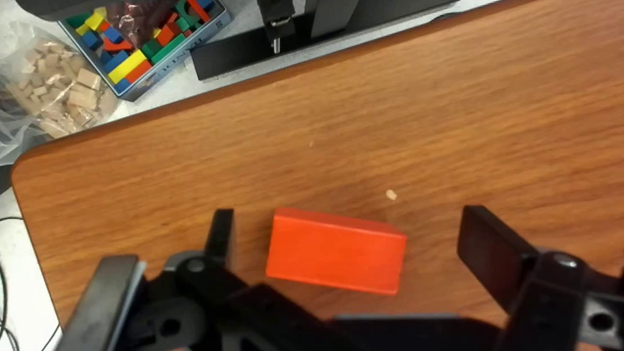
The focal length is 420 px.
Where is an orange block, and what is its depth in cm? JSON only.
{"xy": [336, 252], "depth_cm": 18.7}
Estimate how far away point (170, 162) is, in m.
0.23
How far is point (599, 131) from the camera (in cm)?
21.6
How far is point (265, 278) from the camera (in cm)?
22.7
